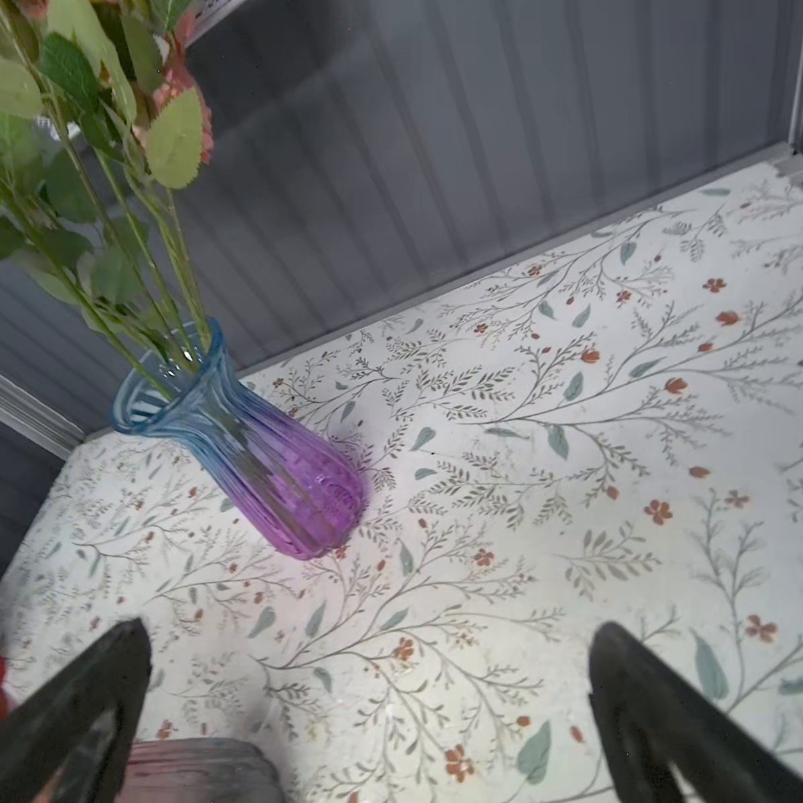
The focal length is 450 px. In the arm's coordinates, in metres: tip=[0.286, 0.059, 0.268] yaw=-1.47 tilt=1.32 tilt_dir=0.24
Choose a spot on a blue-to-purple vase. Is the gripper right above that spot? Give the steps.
Blue-to-purple vase: at (263, 459)
Going straight down, the gripper lands: below the image
Gap right in the image: about -0.155 m
Gap up in the image: about 0.194 m
Image right, in the arm's axes = (cos(yaw), sin(yaw)) = (cos(-1.47), sin(-1.47)) = (0.101, -0.995)
Image up, in the arm's axes = (-sin(yaw), cos(yaw)) = (0.995, 0.101)
Move = gap right * image right + gap up * image up = -0.155 * (0.101, -0.995) + 0.194 * (0.995, 0.101) = (0.177, 0.174) m
Target = tip + move = (0.286, 0.059) + (0.177, 0.174) = (0.463, 0.233) m
Length of the move = sqrt(0.177^2 + 0.174^2) = 0.248 m
Lined up (within 0.02 m)? 0.248 >= 0.02, so no
